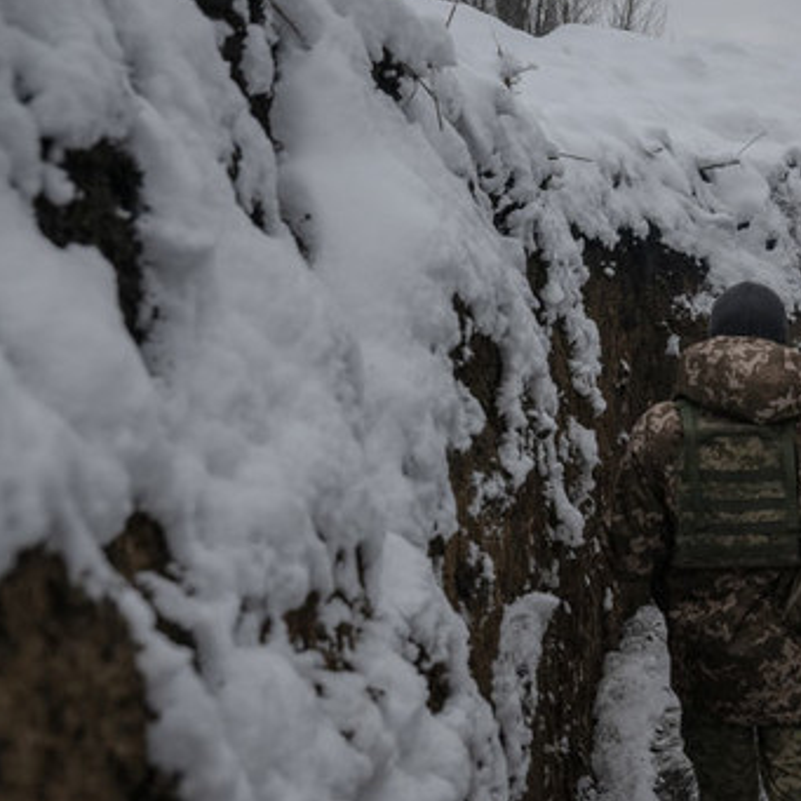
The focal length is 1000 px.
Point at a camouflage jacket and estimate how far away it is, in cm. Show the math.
Pixel: (748, 604)
Endpoints: (743, 337), (748, 722)
Size in the image = sqrt((748 - 743)^2 + (722 - 337)^2) = 385 px
Real size: about 96.7 cm
Depth = focal length * real size / size in the image = 1000 * 96.7 / 385 = 251.2 cm
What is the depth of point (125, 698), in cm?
114.7
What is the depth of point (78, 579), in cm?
112.5
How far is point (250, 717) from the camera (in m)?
1.300
